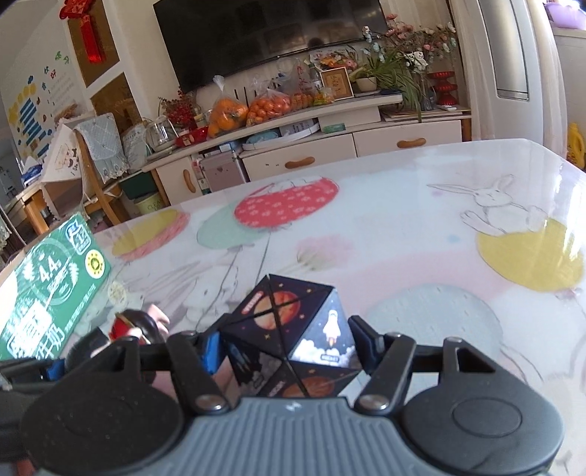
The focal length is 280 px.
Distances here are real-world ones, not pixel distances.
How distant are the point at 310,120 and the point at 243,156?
34.3 centimetres

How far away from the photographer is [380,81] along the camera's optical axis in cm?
108.7

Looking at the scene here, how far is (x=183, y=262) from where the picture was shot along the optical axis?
11.31 inches

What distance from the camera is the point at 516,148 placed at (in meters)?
0.293

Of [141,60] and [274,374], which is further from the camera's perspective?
[141,60]

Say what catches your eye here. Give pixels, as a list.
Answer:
- cube [291, 337]

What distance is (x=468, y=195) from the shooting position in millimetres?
234

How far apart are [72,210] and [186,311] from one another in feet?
5.407

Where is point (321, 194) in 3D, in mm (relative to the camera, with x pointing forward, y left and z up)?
(327, -34, 53)

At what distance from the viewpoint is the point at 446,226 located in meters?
0.206

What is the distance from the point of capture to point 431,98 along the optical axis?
106.9 cm

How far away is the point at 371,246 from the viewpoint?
0.215 metres

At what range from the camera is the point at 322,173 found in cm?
38.4

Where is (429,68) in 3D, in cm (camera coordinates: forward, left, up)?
(103.9, -66.0, 84.0)

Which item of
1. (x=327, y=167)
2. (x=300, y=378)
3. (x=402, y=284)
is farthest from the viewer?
(x=327, y=167)

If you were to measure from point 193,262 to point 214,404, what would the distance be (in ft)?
0.806

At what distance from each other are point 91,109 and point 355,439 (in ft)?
6.963

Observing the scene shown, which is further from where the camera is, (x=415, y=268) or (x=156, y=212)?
(x=156, y=212)
